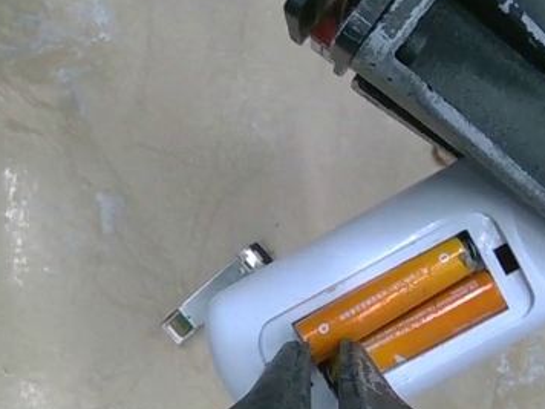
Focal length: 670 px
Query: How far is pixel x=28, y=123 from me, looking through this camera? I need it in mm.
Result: I'd say 336 mm.
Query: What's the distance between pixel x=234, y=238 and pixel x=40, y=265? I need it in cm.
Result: Close to 9.1 cm.
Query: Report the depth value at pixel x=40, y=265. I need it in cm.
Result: The camera is 32.1 cm from pixel x=40, y=265.
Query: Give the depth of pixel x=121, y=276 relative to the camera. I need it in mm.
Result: 321 mm, roughly.
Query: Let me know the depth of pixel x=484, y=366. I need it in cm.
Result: The camera is 31.7 cm from pixel x=484, y=366.
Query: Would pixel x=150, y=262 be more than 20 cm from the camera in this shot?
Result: yes
